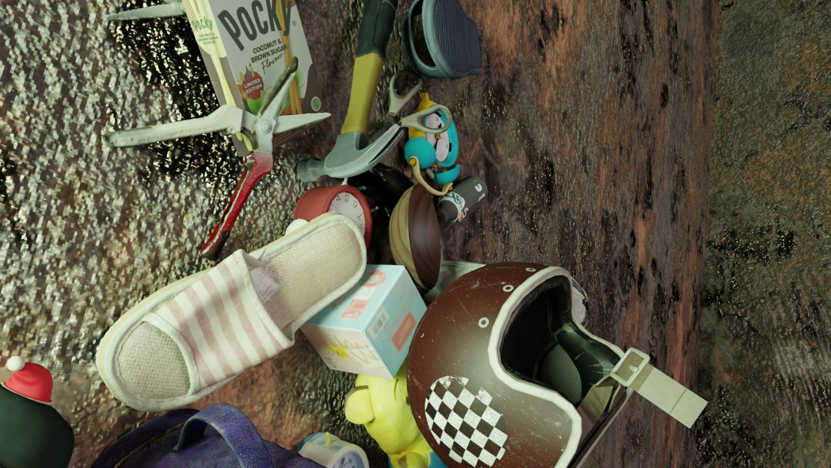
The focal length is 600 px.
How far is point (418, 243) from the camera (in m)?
0.654
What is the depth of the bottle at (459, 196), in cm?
83.9
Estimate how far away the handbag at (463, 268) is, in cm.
79.4
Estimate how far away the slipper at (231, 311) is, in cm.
52.4
